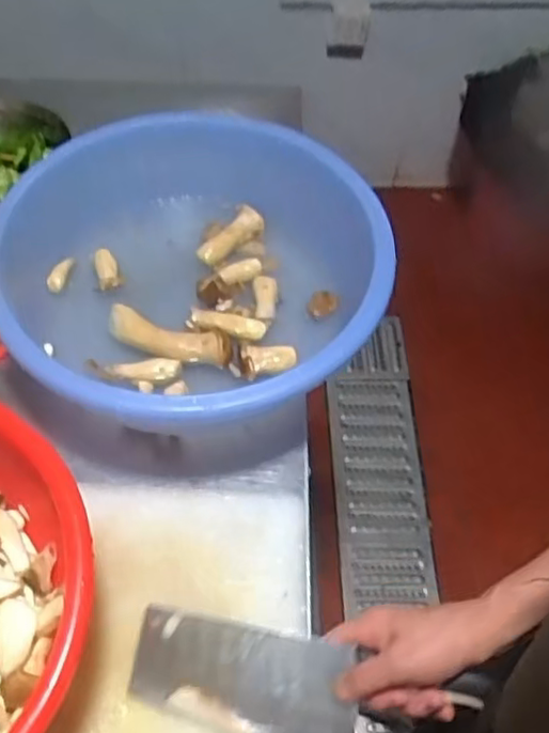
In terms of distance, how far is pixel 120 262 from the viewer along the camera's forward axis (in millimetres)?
755

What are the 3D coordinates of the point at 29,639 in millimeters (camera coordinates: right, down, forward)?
(-180, 200, 478)

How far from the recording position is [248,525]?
60.9 cm

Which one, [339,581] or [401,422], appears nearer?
[339,581]

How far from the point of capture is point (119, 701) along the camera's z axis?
0.519 meters

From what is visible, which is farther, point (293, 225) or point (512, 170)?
point (512, 170)

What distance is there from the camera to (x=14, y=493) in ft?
1.866

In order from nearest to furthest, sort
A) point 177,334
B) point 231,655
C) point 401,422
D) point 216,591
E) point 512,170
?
point 231,655
point 216,591
point 177,334
point 401,422
point 512,170

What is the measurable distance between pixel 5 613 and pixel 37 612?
0.024 metres

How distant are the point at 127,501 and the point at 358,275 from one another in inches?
12.88

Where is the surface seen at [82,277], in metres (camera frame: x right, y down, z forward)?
(-0.204, -0.092, 0.734)

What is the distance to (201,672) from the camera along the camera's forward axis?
519mm

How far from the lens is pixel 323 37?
1.407m

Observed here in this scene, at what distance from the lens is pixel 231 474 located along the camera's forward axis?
657 mm

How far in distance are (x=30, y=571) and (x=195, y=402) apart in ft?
0.614

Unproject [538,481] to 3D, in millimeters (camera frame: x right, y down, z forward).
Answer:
(602, 272, 1654)

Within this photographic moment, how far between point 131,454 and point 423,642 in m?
0.333

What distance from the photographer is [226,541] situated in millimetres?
602

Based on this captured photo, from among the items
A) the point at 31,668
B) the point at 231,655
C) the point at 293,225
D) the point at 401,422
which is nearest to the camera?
the point at 31,668

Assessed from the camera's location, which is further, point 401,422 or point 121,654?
point 401,422

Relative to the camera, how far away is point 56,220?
2.315 feet

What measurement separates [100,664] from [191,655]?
0.081m

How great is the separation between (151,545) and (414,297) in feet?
4.247
